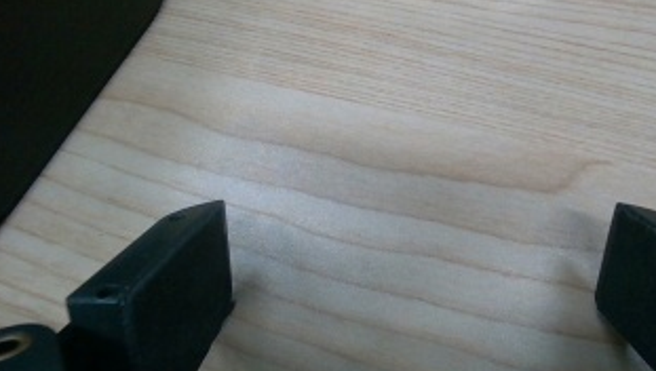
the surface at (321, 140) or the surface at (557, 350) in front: The surface at (557, 350)
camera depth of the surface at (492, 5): 5.6 inches
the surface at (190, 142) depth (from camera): 4.9 inches
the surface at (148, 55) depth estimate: 5.6 inches
